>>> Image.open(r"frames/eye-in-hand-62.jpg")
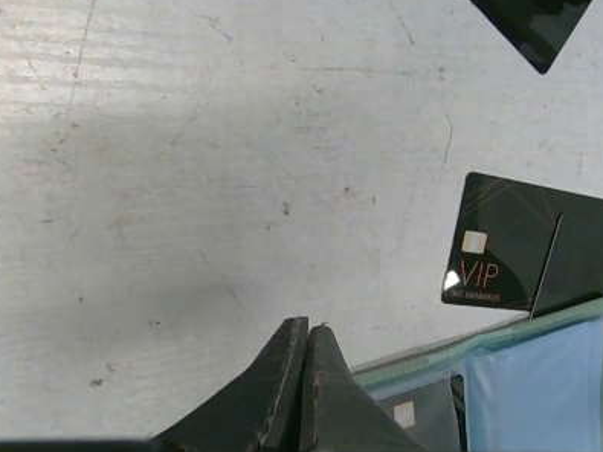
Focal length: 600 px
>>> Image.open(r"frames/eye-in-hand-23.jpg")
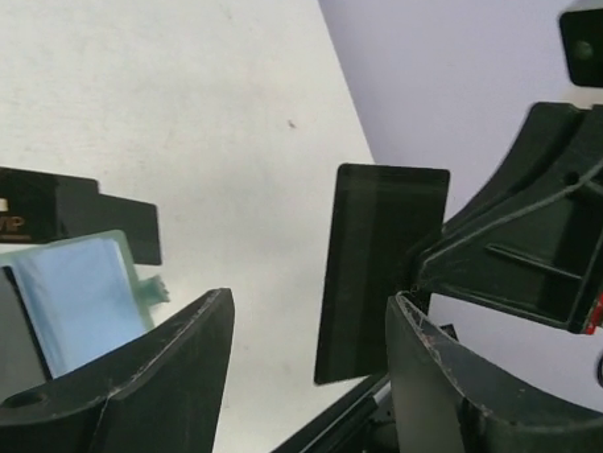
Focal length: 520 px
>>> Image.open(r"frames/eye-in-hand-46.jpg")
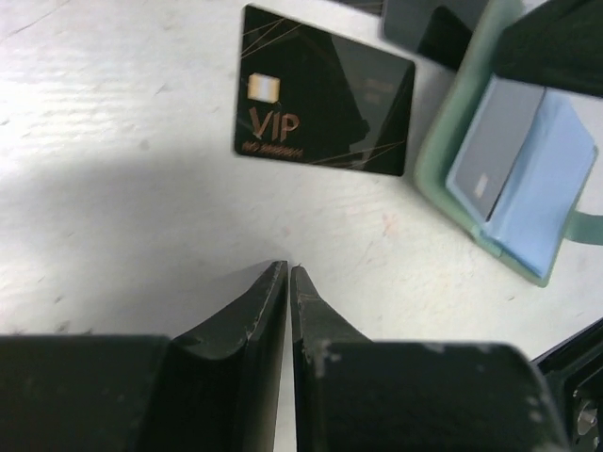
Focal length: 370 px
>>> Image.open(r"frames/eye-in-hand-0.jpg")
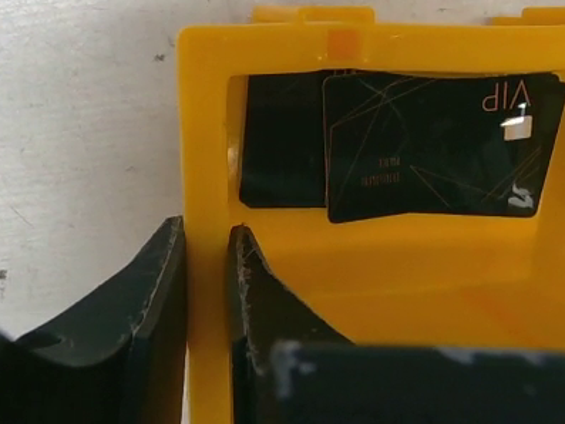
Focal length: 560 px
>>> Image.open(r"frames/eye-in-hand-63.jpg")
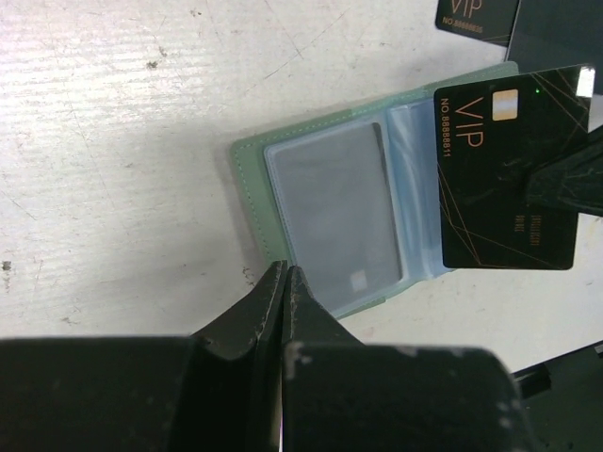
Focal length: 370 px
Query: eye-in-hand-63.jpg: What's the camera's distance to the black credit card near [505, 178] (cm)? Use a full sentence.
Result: The distance from the camera to the black credit card near [505, 178] is 15.3 centimetres.
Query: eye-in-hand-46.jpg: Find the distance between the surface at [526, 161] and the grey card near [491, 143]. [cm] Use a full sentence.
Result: The straight-line distance between the surface at [526, 161] and the grey card near [491, 143] is 4.5 centimetres.
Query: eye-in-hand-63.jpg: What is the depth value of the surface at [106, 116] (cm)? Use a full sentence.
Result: The distance between the camera and the surface at [106, 116] comes out to 14.3 centimetres.
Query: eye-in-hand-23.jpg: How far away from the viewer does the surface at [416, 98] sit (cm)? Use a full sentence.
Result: The range from the camera to the surface at [416, 98] is 78.3 centimetres.
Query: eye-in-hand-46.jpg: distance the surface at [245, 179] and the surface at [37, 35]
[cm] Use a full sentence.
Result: The actual distance between the surface at [245, 179] and the surface at [37, 35] is close to 7.4 centimetres.
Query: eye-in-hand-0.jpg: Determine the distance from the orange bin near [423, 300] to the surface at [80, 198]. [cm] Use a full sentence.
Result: The segment joining the orange bin near [423, 300] and the surface at [80, 198] has a length of 13.9 centimetres.
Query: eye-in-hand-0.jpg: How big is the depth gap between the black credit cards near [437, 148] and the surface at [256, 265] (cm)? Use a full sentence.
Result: The depth gap between the surface at [256, 265] and the farther black credit cards near [437, 148] is 9.4 centimetres.
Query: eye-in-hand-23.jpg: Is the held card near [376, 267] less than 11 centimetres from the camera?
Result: No
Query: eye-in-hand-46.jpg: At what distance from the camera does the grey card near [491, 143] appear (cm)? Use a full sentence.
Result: The distance between the camera and the grey card near [491, 143] comes out to 17.3 centimetres.
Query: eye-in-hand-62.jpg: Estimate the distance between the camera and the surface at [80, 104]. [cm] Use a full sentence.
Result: The range from the camera to the surface at [80, 104] is 18.4 centimetres.
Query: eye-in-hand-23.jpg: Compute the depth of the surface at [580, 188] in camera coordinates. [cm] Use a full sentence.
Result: By my estimate, the surface at [580, 188] is 21.0 centimetres from the camera.
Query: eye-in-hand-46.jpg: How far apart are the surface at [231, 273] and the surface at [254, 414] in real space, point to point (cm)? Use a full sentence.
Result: The estimated distance from the surface at [254, 414] to the surface at [231, 273] is 6.6 centimetres.
